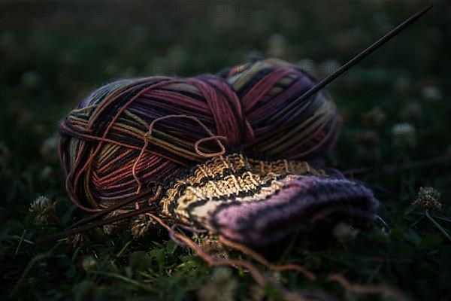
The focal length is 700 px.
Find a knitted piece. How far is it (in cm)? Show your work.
Position in the image: (262, 199)
Endpoints: (163, 199), (376, 202)
Apparent size = √((376 - 163)² + (202 - 199)²) = 213 px
True size ≈ 10.1 cm
Distance from the camera = focal length · true size / apparent size = 700 · 10.1 / 213 = 33.2 cm
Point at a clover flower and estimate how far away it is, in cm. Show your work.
Position in the image: (43, 211)
Endpoints: (39, 196), (47, 224)
Apparent size = √((47 - 39)² + (224 - 196)²) = 29 px
True size ≈ 1.6 cm
Distance from the camera = focal length · true size / apparent size = 700 · 1.6 / 29 = 38.6 cm
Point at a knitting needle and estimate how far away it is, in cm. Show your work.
Position in the image: (352, 62)
Endpoints: (267, 122), (432, 6)
Apparent size = √((432 - 267)² + (122 - 6)²) = 202 px
True size ≈ 10.5 cm
Distance from the camera = focal length · true size / apparent size = 700 · 10.5 / 202 = 36.4 cm
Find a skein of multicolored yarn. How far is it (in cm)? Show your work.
Position in the image: (197, 117)
Endpoints: (59, 153), (330, 99)
Apparent size = √((330 - 59)² + (153 - 99)²) = 276 px
True size ≈ 15.0 cm
Distance from the camera = focal length · true size / apparent size = 700 · 15.0 / 276 = 38.0 cm
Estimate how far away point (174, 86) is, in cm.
38.3
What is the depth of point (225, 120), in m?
0.378
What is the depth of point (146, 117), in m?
0.368
